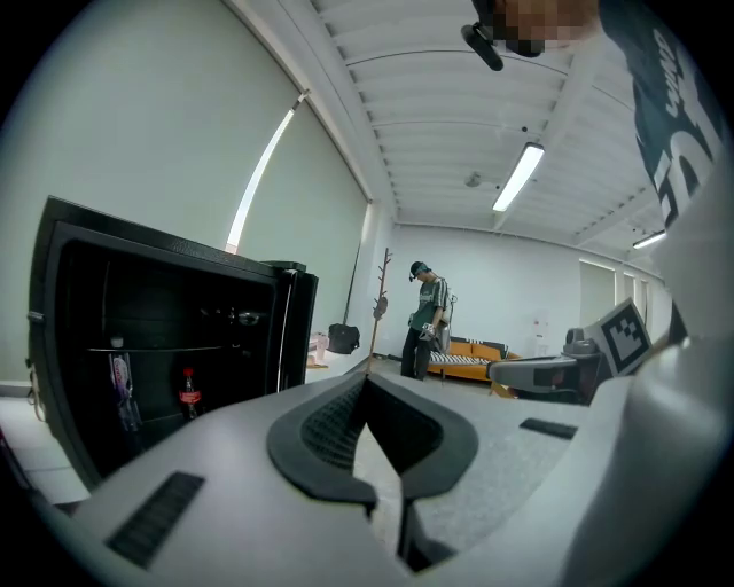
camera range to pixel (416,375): 2.0 m
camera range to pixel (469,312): 2.9 m
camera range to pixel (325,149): 1.4 m
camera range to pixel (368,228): 2.6 m
